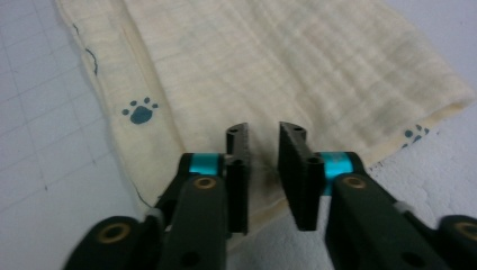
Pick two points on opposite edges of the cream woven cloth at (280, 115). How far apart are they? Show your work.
Actual span ≈ 17.1 cm
Edges: (108, 115), (450, 115)
Span in pixels = 450 − 108 = 342 px
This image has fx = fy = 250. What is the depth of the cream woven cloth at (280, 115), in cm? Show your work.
Depth = focal length × actual span ÷ span in pixels = 250 × 17.1 ÷ 342 = 12.5 cm
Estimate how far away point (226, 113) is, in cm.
12.4
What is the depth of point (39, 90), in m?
0.135
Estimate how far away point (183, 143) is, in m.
0.119
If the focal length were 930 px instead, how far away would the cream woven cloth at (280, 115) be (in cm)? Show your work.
Depth = focal length × actual span ÷ span in pixels = 930 × 17.1 ÷ 342 = 46.5 cm
